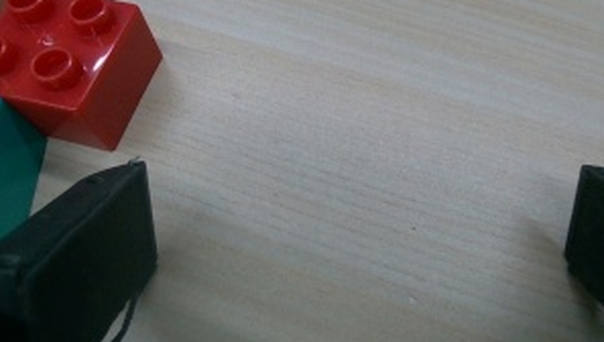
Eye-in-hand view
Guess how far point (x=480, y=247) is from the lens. about 99 millimetres
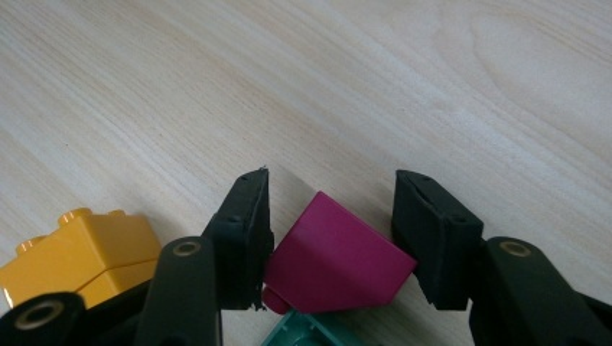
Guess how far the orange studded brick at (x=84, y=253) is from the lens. about 91 millimetres
